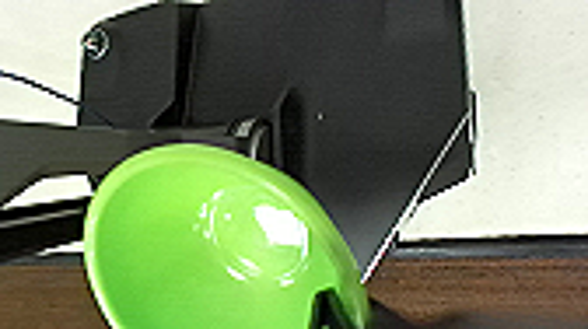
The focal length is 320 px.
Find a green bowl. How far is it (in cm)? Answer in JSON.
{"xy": [218, 236], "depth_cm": 17.1}
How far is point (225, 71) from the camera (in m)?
0.519
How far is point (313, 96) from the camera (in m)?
0.422
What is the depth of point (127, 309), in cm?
14.6
